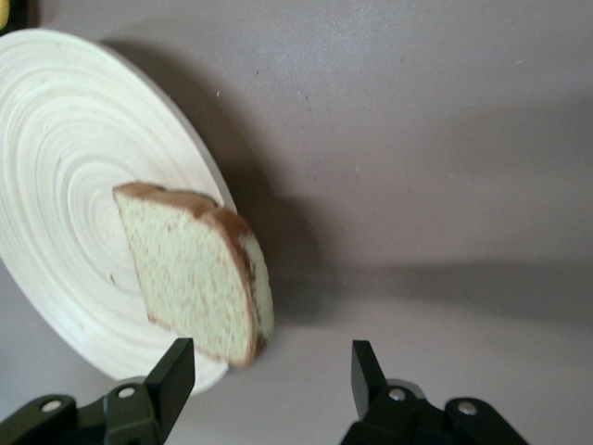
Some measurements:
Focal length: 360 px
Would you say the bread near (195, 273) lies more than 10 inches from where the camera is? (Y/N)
N.
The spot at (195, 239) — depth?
Approximately 20.3 centimeters.
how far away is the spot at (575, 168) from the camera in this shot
Approximately 16.3 centimeters.
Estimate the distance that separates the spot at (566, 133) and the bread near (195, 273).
Approximately 20.4 centimeters.
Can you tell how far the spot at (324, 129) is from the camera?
Approximately 20.7 centimeters.
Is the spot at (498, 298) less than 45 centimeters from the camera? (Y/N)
Y.
